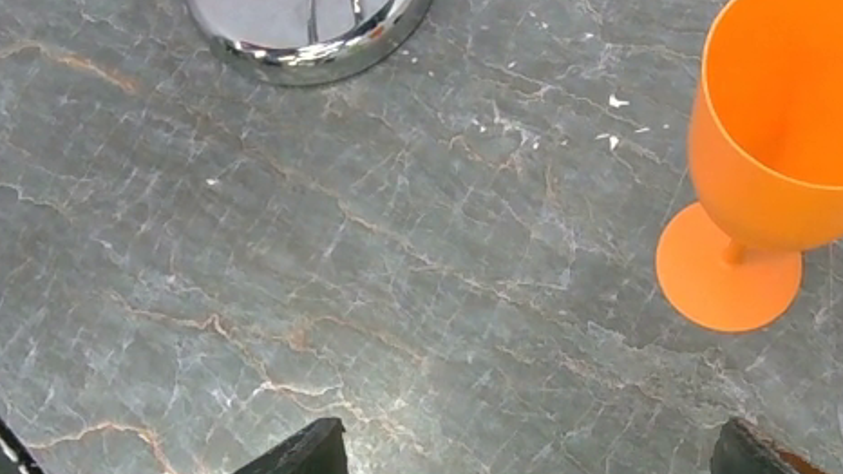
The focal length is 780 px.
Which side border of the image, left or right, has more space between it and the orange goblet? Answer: left
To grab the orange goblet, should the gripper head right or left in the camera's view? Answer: right
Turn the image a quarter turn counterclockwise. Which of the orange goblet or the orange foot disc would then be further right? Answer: the orange foot disc
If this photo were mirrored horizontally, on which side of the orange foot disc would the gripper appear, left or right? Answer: right
